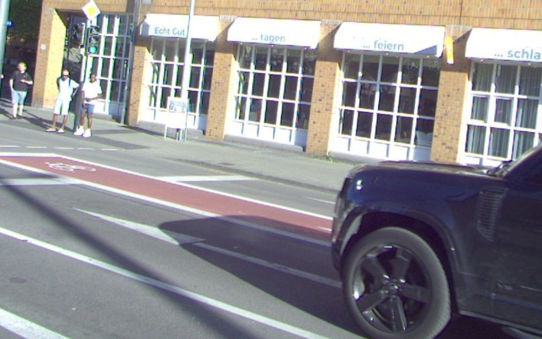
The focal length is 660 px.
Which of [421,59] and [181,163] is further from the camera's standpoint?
[421,59]

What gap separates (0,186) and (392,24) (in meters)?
11.9

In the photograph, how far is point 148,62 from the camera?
2332cm

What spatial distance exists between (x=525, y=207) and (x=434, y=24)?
1388cm

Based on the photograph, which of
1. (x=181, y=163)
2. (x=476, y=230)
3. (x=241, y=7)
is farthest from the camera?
(x=241, y=7)

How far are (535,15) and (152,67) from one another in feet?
43.4

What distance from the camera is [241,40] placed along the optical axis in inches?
802

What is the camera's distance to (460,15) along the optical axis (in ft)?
55.3

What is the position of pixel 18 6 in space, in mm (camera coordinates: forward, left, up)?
(38317, 14646, 9096)

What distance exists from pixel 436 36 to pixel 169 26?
940 centimetres

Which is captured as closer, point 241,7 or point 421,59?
point 421,59

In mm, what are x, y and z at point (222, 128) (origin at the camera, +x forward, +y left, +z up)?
(21327, 1560, 1275)

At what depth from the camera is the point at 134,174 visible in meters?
12.6

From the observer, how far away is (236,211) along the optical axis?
979 cm

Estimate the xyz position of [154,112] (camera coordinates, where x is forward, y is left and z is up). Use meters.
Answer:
(23.35, 4.09, 1.95)

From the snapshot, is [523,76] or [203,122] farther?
[203,122]

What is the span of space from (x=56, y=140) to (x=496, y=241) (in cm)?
1523

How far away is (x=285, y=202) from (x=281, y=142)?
887cm

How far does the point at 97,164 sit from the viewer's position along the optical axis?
1328 centimetres

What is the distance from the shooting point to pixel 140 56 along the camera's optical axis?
2331 centimetres

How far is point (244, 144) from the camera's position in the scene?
20798mm

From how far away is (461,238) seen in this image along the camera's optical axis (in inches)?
185

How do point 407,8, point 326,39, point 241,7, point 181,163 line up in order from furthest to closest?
1. point 241,7
2. point 326,39
3. point 407,8
4. point 181,163
